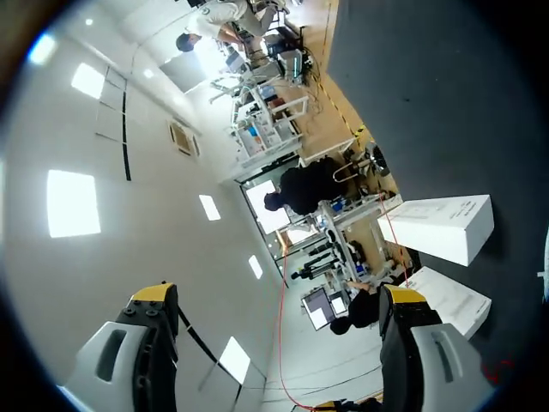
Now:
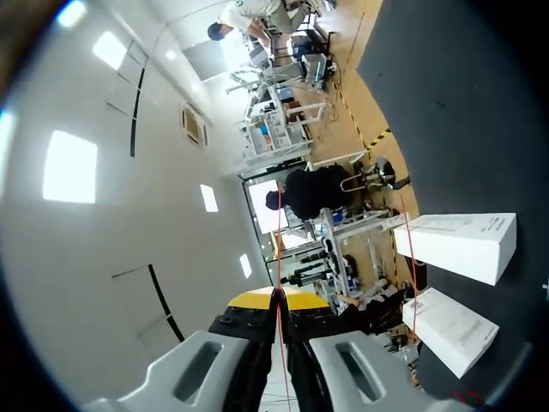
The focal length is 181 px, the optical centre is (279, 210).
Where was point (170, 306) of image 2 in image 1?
[188, 318]
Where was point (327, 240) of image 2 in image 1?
[329, 231]
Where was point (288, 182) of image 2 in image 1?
[282, 183]
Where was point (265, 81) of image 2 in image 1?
[246, 85]
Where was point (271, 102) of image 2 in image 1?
[255, 103]
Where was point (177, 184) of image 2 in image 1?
[177, 199]
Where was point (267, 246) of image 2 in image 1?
[274, 244]
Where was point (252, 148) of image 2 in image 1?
[244, 151]
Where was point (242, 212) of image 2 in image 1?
[244, 215]
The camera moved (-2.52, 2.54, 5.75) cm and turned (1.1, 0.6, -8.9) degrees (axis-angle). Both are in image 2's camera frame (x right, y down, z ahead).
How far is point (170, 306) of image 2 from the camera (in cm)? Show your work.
Same point in image 1: (188, 318)
Lens distortion: too large to triangulate
Depth: about 156.8 cm
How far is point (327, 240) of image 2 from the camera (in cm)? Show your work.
Same point in image 1: (329, 231)
Lens distortion: small
With the camera's turn undone = (329, 231) rotated by (-1.1, -0.6, 8.9) degrees = (323, 242)
Shift in x = 323 - 327 = -4 px, too small to triangulate
Depth: about 183.6 cm
